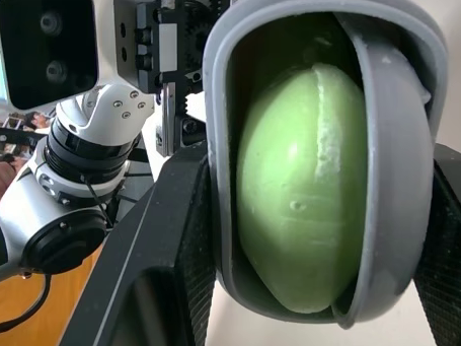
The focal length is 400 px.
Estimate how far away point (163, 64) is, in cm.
15.4
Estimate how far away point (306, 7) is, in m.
0.060
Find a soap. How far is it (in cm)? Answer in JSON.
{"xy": [301, 151], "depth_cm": 5.8}
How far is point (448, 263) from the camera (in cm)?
6.4
